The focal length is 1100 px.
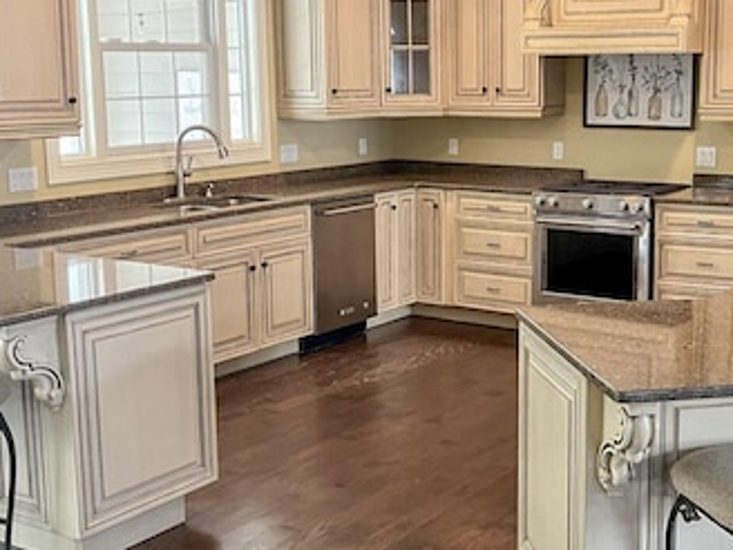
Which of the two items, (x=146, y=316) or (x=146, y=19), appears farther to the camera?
(x=146, y=19)

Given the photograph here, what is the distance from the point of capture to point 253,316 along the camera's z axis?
553 cm

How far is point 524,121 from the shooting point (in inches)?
260

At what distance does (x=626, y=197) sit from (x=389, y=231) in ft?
4.61

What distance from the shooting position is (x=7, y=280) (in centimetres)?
351

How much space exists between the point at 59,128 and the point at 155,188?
98 cm

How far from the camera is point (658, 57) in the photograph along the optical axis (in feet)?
19.8

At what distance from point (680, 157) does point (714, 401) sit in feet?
12.4

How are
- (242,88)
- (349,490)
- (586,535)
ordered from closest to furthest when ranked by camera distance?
1. (586,535)
2. (349,490)
3. (242,88)

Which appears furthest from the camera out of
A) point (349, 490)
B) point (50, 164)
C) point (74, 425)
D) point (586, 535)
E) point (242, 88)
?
point (242, 88)

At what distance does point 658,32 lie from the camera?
5.57 m

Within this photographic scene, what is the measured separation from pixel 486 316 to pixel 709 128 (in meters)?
1.68

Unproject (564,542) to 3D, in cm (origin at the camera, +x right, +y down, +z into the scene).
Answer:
(49, 66, 273)

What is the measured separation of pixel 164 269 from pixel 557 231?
9.40 feet

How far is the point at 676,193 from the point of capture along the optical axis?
18.8 ft

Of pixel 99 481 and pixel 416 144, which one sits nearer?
pixel 99 481

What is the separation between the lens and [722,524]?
2267 millimetres

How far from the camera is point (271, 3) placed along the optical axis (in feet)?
20.1

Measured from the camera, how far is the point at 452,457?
14.0 feet

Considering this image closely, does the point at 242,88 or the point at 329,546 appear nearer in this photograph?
the point at 329,546

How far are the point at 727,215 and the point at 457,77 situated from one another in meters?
1.91

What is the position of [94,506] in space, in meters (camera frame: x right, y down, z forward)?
(-0.81, 0.69, 3.37)

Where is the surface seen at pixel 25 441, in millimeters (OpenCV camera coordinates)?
(-1028, 503, 3438)
